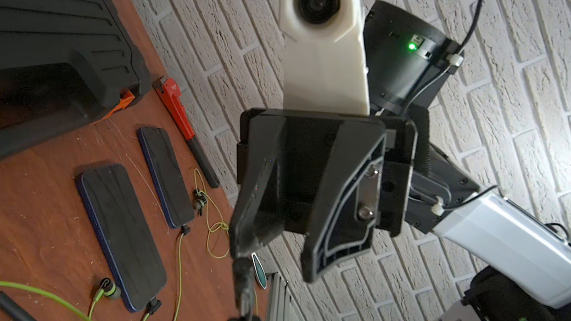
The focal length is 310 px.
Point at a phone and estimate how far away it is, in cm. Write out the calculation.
Position in the image: (107, 193)
Edges: (96, 167), (150, 300)
Apparent size = √((150 - 96)² + (300 - 167)²) = 144 px
Actual size ≈ 14.5 cm
Distance = focal length · actual size / apparent size = 310 · 14.5 / 144 = 31.2 cm
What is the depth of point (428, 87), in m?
0.26
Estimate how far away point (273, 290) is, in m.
0.67
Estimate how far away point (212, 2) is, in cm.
65.8
